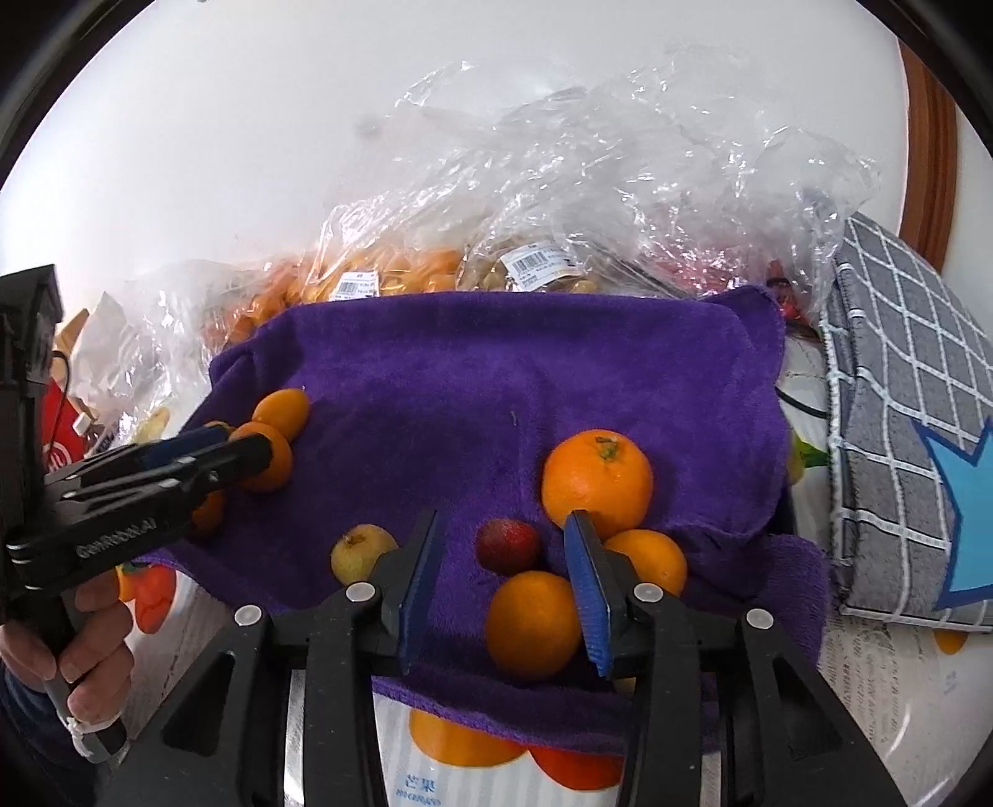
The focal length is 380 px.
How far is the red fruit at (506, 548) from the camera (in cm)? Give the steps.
Real size ≈ 2.5 cm
Edge pixels: (474, 548), (542, 548)
Size in the image = 542 - 474 = 68 px
Depth = focal length · real size / size in the image = 380 · 2.5 / 68 = 14.0 cm
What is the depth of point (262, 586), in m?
0.14
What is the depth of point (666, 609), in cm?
7.0
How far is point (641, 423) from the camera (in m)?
0.18
